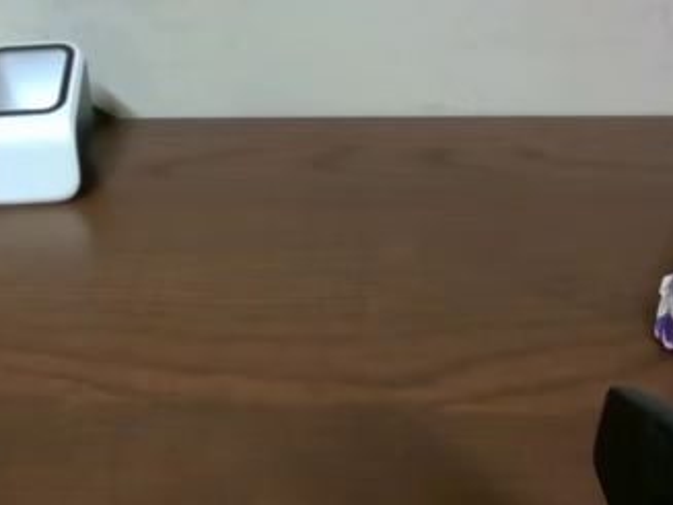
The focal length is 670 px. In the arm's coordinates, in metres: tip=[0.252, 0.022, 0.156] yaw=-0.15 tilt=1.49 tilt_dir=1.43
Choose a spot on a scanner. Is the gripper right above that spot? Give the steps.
Scanner: at (23, 124)
Going straight down, the gripper lands: below the image
Offset right in the image ≈ -0.160 m
Offset up in the image ≈ 0.376 m
Image right, in the arm's axes = (cos(yaw), sin(yaw)) = (cos(-0.15), sin(-0.15)) = (0.989, -0.149)
Image up, in the arm's axes = (-sin(yaw), cos(yaw)) = (0.149, 0.989)
Move = offset right × image right + offset up × image up = -0.160 × (0.989, -0.149) + 0.376 × (0.149, 0.989) = (-0.102, 0.396) m
New position = tip + move = (0.252, 0.022) + (-0.102, 0.396) = (0.150, 0.418) m
Distance to move = √((-0.102)² + 0.396²) = 0.409 m
Lined up (within 0.02 m)? 0.409 ≥ 0.02, so no
